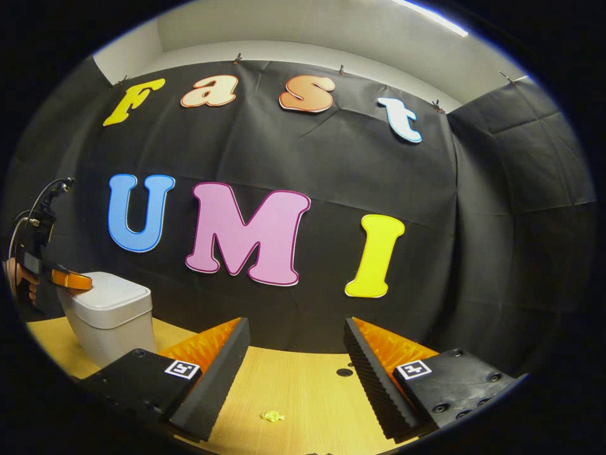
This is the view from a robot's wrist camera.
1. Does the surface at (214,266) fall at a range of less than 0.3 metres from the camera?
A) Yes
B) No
B) No
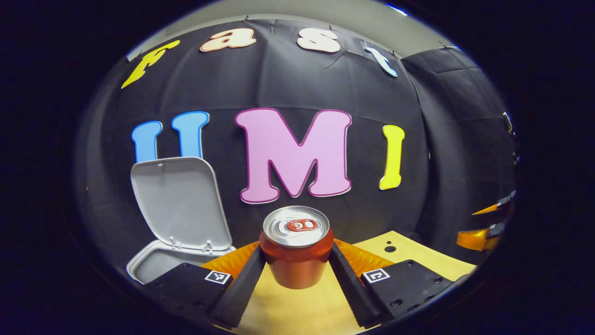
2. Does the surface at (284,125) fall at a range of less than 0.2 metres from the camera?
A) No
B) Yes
A) No
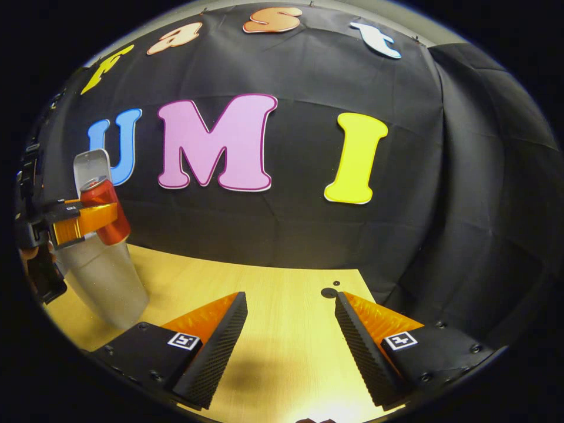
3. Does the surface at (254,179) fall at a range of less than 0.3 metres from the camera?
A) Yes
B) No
B) No
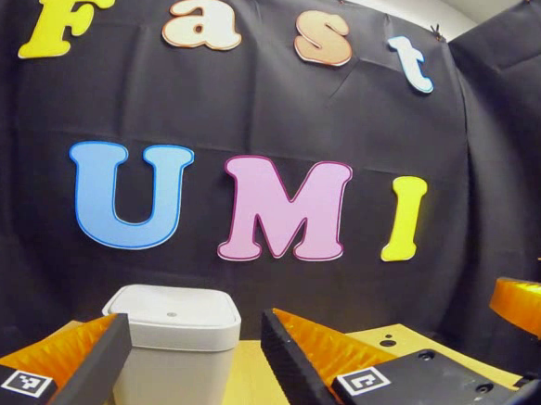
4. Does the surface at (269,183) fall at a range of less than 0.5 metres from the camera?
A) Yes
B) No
B) No
